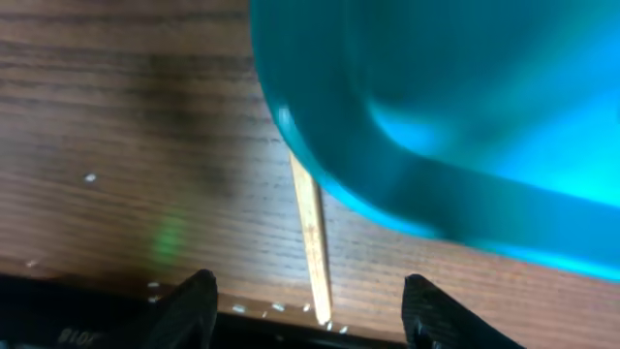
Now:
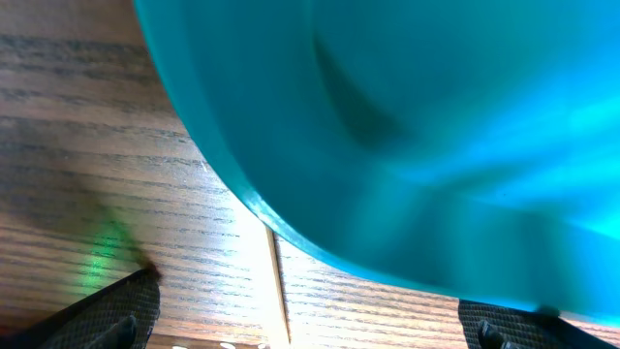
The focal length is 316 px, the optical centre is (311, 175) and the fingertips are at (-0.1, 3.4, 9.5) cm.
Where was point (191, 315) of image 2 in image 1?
[250, 276]
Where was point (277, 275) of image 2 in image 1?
[322, 237]
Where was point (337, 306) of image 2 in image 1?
[371, 268]
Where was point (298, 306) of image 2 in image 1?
[339, 269]
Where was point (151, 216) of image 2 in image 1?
[225, 184]
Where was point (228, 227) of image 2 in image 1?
[284, 193]
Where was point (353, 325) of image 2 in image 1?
[384, 287]
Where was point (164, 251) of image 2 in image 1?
[229, 216]
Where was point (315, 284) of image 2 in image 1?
[353, 246]
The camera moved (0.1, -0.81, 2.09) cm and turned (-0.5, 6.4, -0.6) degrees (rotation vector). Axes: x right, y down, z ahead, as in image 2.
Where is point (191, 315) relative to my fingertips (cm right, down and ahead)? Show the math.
In image 1: (250, 276)
Lens distortion: small
Without the rotation = (250, 276) rotated by (0.5, -6.4, 0.6) degrees = (212, 275)
Parallax in y = 275 − 315 = -40 px
Pixels from centre = 275 − 175 = 100 px
Depth = (focal length × move down − pixels from centre × move ahead) / parallax = (316 × (-0.81) − 100 × 2.09) / (-40) = (-255.96 − 209) / (-40) = -464.96 / (-40) = 11.6 cm
Right of the camera = (x − centre x) × depth / focal length = (191 − 311) × 11.6 / 316 = -4.4 cm
Down from the camera = (y − centre y) × depth / focal length = (315 − 175) × 11.6 / 316 = 5.1 cm
From the fingertips = (right, down, depth) − fingertips = (-4.4, 5.1, 11.6) − (-0.1, 3.4, 9.5) = (-4.3, 1.7, 2.1) cm
Is that point where the fingertips would close? no
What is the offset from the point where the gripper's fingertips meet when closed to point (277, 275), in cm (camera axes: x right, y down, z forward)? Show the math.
In image 1: (322, 237)
Lens distortion: small
Without the rotation = (322, 237) rotated by (0.5, -6.4, 0.6) degrees = (286, 234)
Parallax in y = 234 − 275 = -41 px
Pixels from centre = 234 − 175 = 59 px
Depth = (focal length × move down − pixels from centre × move ahead) / parallax = (316 × (-0.81) − 59 × 2.09) / (-41) = (-255.96 − 123.31) / (-41) = -379.27 / (-41) = 9.3 cm
Right of the camera = (x − centre x) × depth / focal length = (277 − 311) × 9.3 / 316 = -1.0 cm
Down from the camera = (y − centre y) × depth / focal length = (275 − 175) × 9.3 / 316 = 2.9 cm
From the fingertips = (right, down, depth) − fingertips = (-1.0, 2.9, 9.3) − (-0.1, 3.4, 9.5) = (-0.9, -0.5, -0.2) cm
Is that point where the fingertips would close? yes
